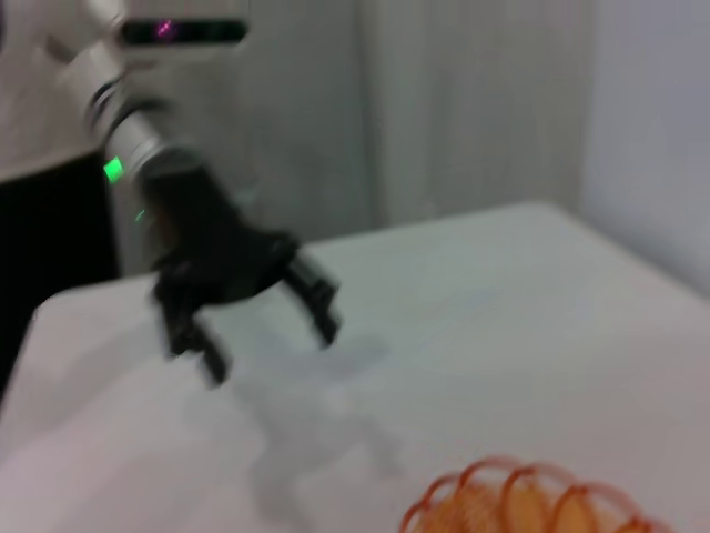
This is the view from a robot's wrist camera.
A string stretched from point (590, 297) to point (279, 442) would measure 0.33 m.
Of point (516, 239) and point (679, 383), the one nearer the lens is point (679, 383).
Checking point (590, 297) against point (355, 41), the farther from the camera turns out to be point (355, 41).
